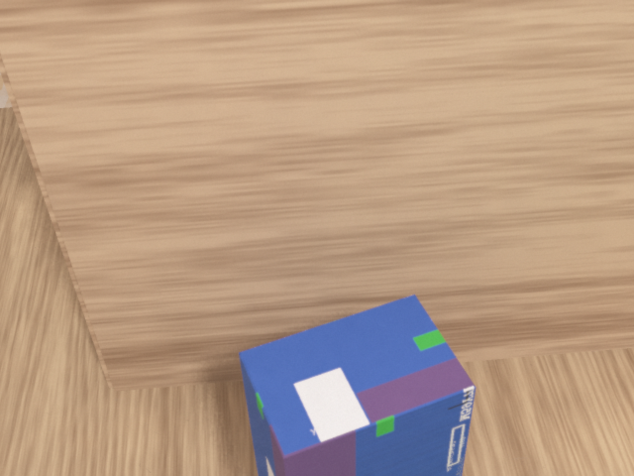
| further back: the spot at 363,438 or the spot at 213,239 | spot at 213,239 |
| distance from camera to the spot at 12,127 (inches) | 31.9 |
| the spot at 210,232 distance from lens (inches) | 19.2 |
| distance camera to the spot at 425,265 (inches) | 20.5 |
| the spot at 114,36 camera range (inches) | 15.6 |
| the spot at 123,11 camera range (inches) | 15.3 |
